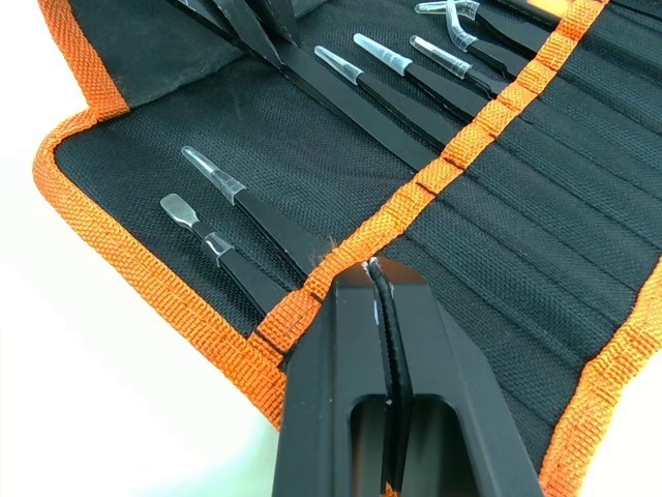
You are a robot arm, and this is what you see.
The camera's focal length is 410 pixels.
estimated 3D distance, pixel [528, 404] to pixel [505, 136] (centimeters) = 8.1
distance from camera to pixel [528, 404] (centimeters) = 9.0
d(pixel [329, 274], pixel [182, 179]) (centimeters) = 5.7
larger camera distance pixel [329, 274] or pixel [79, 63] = pixel [79, 63]
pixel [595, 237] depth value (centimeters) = 11.1
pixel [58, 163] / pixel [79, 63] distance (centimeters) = 3.9
